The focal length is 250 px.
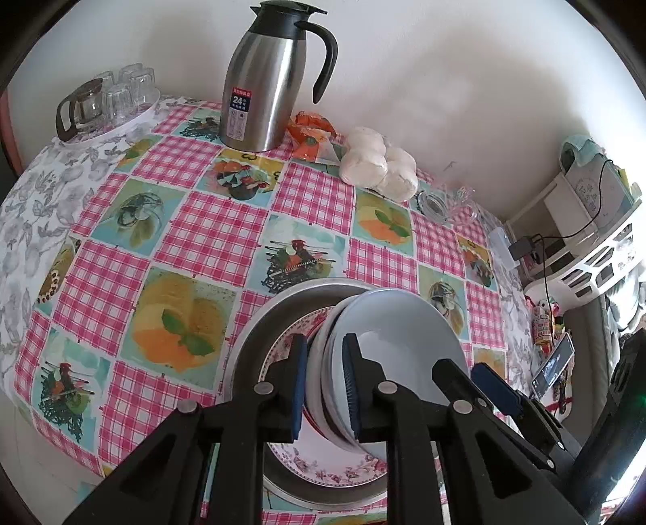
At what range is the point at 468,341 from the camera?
1.184 feet

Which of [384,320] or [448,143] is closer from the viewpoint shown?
[384,320]

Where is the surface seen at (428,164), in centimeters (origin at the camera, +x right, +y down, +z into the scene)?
(28.6, -30.3, 57.4)

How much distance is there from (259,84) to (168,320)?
0.345 metres

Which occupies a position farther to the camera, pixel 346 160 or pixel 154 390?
pixel 346 160

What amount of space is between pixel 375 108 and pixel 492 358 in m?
0.583

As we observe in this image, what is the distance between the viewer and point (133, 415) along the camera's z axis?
0.170 metres

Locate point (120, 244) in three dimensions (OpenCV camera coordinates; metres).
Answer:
(-0.261, -0.042, 0.241)

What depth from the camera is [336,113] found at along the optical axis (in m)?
0.489

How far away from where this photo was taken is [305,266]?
0.320 meters

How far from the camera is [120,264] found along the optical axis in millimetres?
232

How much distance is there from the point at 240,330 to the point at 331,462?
16.9 cm

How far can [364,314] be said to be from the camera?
141 mm

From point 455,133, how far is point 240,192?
52.7 cm

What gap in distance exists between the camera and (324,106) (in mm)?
474

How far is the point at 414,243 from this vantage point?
1.336ft

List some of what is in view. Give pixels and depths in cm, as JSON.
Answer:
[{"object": "metal basin", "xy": [263, 323], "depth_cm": 20.7}, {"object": "steel thermos", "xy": [263, 81], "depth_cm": 27.4}, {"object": "floral plate", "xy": [323, 468], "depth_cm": 18.0}, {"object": "checked table", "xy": [201, 238], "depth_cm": 28.8}]

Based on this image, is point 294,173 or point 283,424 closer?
point 283,424
